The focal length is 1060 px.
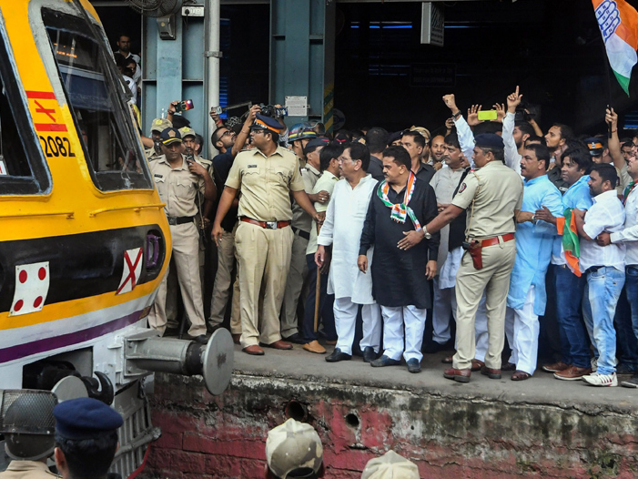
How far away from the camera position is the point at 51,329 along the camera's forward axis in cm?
501

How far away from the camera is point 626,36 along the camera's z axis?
7807mm

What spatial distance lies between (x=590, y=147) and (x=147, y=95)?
470 cm

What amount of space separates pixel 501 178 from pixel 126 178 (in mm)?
2607

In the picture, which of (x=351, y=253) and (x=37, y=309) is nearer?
(x=37, y=309)

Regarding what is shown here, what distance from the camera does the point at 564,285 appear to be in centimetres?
736

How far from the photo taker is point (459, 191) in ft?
23.9

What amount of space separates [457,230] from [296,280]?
1.50 m

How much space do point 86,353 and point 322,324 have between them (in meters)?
3.31

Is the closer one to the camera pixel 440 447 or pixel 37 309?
pixel 37 309

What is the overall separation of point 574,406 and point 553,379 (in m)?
0.92

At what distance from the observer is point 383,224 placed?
24.2 ft

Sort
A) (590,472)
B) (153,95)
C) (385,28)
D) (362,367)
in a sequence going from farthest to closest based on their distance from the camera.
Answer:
(385,28), (153,95), (362,367), (590,472)

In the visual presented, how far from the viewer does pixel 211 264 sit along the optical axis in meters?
8.82

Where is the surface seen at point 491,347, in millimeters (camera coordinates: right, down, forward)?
(1173, 737, 7240)

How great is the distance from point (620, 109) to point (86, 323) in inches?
568

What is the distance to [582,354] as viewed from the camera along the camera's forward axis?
7.38m

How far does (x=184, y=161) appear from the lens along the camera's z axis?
812 cm

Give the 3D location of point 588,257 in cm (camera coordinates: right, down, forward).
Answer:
(180, 12, 713)

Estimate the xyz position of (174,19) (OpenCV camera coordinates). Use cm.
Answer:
(-147, -223, 1077)

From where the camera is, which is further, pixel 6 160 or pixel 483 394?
pixel 483 394

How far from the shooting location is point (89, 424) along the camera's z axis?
2852mm

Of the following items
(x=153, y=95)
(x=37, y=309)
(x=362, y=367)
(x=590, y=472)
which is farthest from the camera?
(x=153, y=95)
